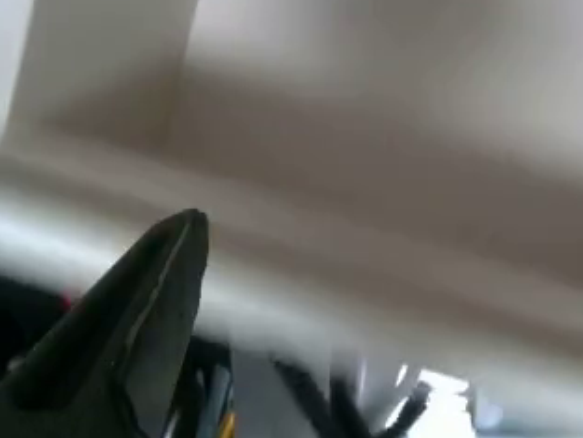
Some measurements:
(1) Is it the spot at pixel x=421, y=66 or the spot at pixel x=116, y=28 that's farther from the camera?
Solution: The spot at pixel x=421, y=66 lies farther out.
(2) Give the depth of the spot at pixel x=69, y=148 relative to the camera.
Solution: The depth is 11.6 in.
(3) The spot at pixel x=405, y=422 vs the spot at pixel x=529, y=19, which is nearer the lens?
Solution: The spot at pixel x=529, y=19 is closest.
